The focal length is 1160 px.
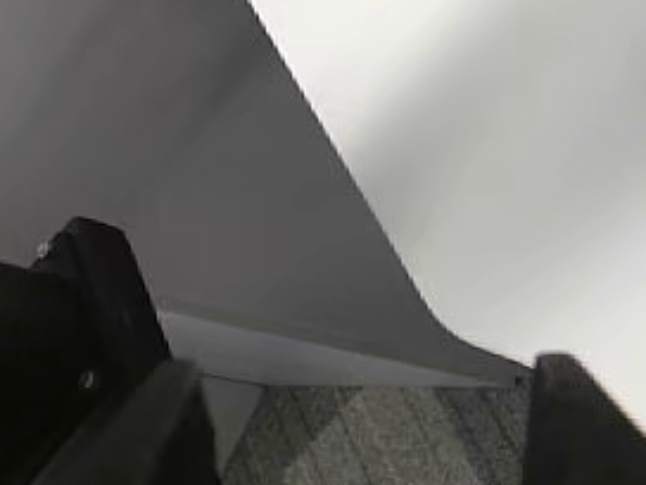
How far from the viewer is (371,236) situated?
3.238 feet

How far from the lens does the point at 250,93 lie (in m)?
0.82

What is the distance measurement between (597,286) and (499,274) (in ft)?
0.12

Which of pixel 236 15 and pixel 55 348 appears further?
pixel 236 15

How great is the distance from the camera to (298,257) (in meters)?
0.97

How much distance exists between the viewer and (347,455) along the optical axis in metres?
1.46

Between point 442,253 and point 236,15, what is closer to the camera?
point 442,253

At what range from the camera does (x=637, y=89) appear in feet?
1.10

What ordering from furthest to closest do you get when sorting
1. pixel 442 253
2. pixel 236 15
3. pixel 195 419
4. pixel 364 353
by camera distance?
pixel 364 353 → pixel 236 15 → pixel 442 253 → pixel 195 419

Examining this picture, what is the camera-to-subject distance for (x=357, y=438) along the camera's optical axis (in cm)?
145.6

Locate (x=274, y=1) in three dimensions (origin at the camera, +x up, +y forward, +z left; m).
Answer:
(0.101, 0.484, 0.020)

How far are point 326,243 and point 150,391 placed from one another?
33.94 inches

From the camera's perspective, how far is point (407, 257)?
1.288 ft

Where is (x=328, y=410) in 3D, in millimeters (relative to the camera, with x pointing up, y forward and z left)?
(-214, 1505, -8)

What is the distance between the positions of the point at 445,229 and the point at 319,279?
2.035ft

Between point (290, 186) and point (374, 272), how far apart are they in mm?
159

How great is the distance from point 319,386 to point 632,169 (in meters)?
1.22

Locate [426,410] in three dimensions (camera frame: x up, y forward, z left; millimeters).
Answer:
(-197, 1375, -122)

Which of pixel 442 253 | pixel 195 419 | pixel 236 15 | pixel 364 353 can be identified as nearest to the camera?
pixel 195 419

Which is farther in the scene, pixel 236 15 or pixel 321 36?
pixel 236 15

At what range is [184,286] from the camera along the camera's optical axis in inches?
36.64

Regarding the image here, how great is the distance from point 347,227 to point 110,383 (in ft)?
1.79

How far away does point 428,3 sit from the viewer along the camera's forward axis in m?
0.41
